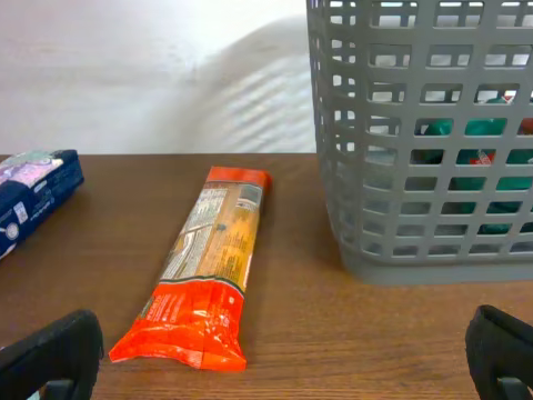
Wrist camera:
Question: How much further along its pointing direction must the tool tip go to reach the level of the orange packet? Use a full sentence.
Answer: Measured along the approach axis, the fingertips are short of the orange packet by 127 mm.

Question: Is the orange packet left or right of the gripper, and by how much? Use a full sentence.
Answer: The left/right displacement of the orange packet relative to the tool tip is 77 mm to the left.

